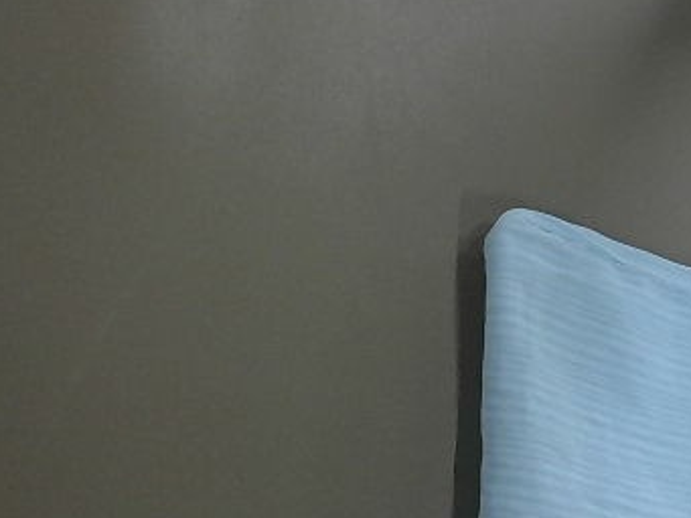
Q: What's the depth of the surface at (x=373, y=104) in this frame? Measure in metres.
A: 0.402
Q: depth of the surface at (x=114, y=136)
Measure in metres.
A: 0.346
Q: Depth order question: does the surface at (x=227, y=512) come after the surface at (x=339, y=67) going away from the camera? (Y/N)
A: N
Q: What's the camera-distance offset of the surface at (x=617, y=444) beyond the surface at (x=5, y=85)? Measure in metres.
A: 0.094
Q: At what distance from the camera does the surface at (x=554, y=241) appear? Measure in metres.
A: 0.432
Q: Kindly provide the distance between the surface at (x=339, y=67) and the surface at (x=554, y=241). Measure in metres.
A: 0.128
